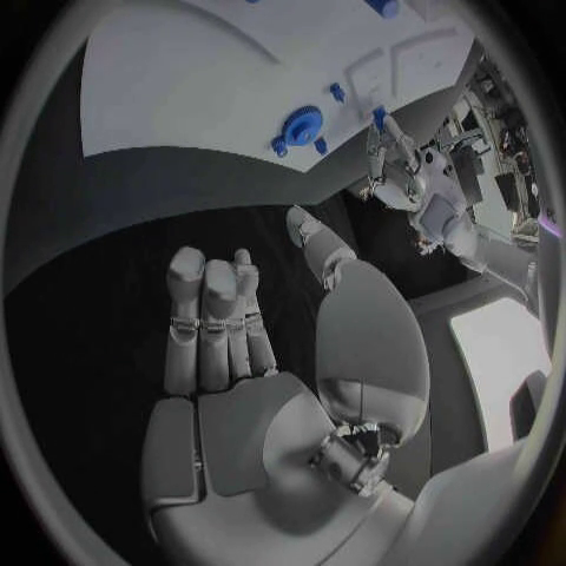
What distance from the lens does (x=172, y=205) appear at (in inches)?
8.63

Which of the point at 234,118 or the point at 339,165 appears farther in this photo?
the point at 339,165

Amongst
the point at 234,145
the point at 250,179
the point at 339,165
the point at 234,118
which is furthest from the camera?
the point at 339,165

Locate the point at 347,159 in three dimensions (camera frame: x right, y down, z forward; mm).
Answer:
(198, -283, 384)

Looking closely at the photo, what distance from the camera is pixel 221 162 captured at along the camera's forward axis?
0.642ft

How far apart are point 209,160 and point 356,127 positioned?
0.269m

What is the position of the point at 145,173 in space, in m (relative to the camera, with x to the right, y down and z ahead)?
(-0.153, -0.100, 0.129)

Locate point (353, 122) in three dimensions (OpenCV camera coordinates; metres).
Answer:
(0.132, -0.226, 0.208)

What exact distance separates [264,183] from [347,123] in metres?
0.199

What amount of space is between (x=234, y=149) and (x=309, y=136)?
10.5cm

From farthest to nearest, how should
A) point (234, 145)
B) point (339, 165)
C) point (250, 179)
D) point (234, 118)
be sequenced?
point (339, 165), point (250, 179), point (234, 145), point (234, 118)

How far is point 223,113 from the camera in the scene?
0.120 m

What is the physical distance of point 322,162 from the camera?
0.349 m

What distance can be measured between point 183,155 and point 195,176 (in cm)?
4.9

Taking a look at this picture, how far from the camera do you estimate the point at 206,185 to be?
0.230 m

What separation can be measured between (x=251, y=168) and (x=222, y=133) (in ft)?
0.360

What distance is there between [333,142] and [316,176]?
0.567 ft

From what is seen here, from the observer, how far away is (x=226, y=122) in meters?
0.133

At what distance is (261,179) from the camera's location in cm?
30.9

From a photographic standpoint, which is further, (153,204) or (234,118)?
(153,204)

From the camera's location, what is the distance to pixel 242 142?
0.570 feet

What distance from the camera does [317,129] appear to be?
0.180 metres
